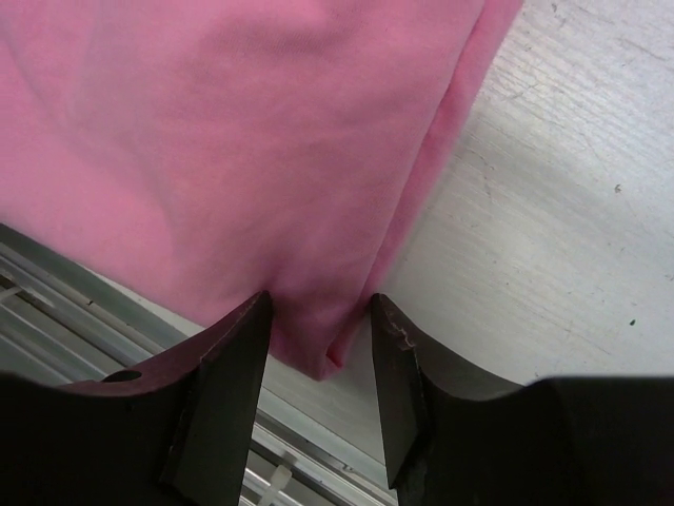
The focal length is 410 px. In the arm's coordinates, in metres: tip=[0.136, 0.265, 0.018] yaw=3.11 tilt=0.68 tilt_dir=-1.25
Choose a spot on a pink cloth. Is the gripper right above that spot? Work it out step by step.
Pink cloth: at (212, 152)
Going straight down, the gripper lands at: (319, 305)
Offset right in the image ~ -0.030 m
Offset up in the image ~ 0.053 m
Image right, in the arm's axes = (cos(yaw), sin(yaw)) = (cos(3.11), sin(3.11)) = (-1.000, 0.032)
Image up, in the arm's axes = (-sin(yaw), cos(yaw)) = (-0.032, -1.000)
Move = offset right * image right + offset up * image up = -0.030 * (-1.000, 0.032) + 0.053 * (-0.032, -1.000) = (0.028, -0.054) m
Goal = tip + move = (0.136, 0.265) + (0.028, -0.054) = (0.164, 0.211) m
Length of the move = sqrt(0.028**2 + (-0.054)**2) = 0.061 m
Lined up (within 0.02 m)? 0.061 >= 0.02, so no
